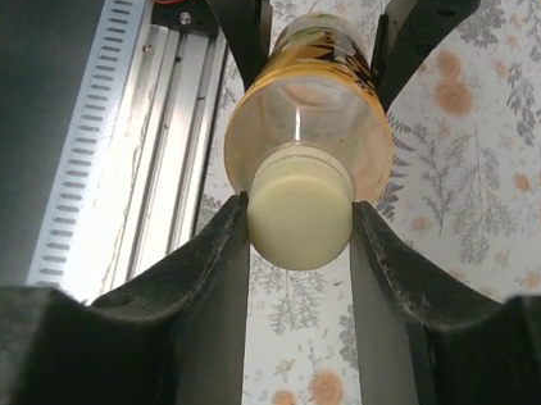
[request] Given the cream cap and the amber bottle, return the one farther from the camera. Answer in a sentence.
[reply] The amber bottle is the more distant one.
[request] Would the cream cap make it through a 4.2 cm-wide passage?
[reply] yes
